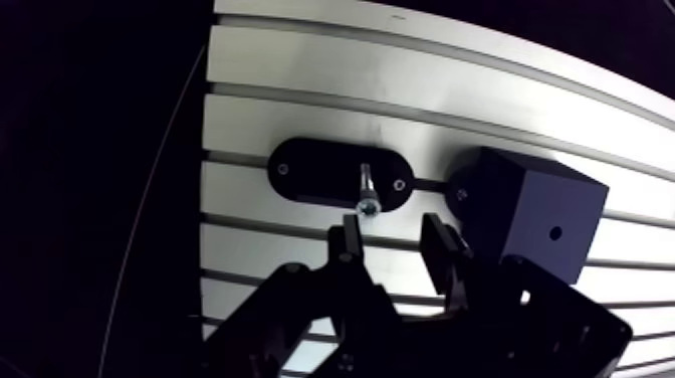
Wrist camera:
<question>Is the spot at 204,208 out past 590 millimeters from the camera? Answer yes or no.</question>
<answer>no</answer>
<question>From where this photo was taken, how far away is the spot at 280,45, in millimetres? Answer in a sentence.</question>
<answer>That's 252 millimeters.</answer>
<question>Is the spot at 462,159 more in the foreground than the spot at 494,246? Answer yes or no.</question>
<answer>no</answer>
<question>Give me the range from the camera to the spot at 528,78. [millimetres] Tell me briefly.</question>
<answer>255 millimeters from the camera.</answer>
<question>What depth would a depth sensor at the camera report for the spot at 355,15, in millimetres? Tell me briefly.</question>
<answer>Looks like 246 millimeters.</answer>
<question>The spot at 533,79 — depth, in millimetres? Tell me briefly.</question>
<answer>Roughly 255 millimeters.</answer>
